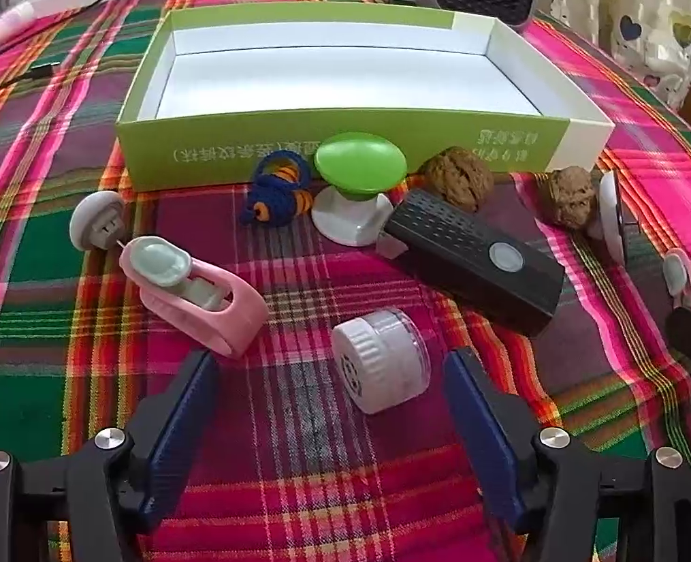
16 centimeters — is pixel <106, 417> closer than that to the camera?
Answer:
Yep
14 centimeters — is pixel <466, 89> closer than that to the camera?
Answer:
Nope
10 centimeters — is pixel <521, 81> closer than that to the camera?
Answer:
Nope
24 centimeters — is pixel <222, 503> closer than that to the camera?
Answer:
Yep
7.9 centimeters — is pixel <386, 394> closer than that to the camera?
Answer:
Nope
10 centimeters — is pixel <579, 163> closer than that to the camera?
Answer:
Nope
